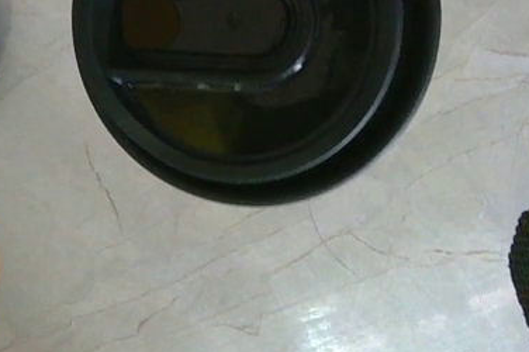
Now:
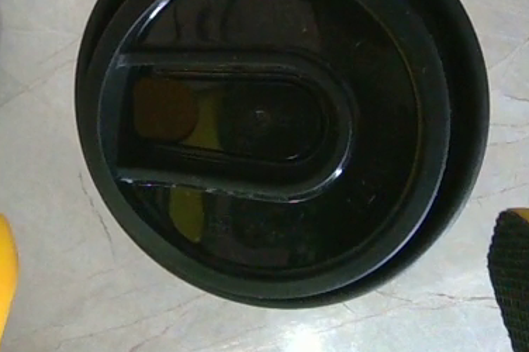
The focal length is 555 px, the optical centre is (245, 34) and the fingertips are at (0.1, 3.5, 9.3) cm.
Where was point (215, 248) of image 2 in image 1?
[198, 142]
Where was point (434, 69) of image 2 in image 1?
out of view
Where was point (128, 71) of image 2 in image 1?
out of view
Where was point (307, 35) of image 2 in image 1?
out of view
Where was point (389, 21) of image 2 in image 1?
out of view
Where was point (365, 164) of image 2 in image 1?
[325, 52]
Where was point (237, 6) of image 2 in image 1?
out of view
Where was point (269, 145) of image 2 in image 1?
[242, 43]
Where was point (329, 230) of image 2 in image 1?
[298, 116]
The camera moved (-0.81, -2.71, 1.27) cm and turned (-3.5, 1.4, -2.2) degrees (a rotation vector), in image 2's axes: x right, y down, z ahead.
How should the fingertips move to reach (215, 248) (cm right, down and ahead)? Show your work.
Same point in image 1: (198, 142)
Lens distortion: small
With the camera's turn undone = (198, 142) rotated by (3.5, -1.4, 2.2) degrees = (181, 105)
Disparity in y = 105 - 248 = -143 px
Pixels from centre = 105 - 34 = 71 px
Depth = (focal length * move down - pixels from centre * move ahead) / disparity = (555 * (-2.71) - 71 * 1.27) / (-143) = (-1504.05 - 90.17) / (-143) = -1594.22 / (-143) = 11.1 cm
Right of the camera = (x - centre x) * depth / focal length = (215 - 245) * 11.1 / 555 = -0.6 cm
Down from the camera = (y - centre y) * depth / focal length = (248 - 34) * 11.1 / 555 = 4.3 cm
Offset = (right, down, depth) - fingertips = (-0.6, 4.3, 11.1) - (0.1, 3.5, 9.3) = (-0.7, 0.8, 1.8) cm
Between the fingers? maybe
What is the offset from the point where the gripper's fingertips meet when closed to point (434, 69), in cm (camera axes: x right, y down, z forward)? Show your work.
Same point in image 1: out of view, so can't triangulate
Depth by eye: about 10.0 cm
Right of the camera = (x - centre x) * depth / focal length = (434 - 245) * 10.0 / 555 = 3.4 cm
Down from the camera = (y - centre y) * depth / focal length = (69 - 34) * 10.0 / 555 = 0.6 cm
Offset = (right, down, depth) - fingertips = (3.4, 0.6, 10.0) - (0.1, 3.5, 9.3) = (3.3, -2.9, 0.7) cm
Between the fingers? no
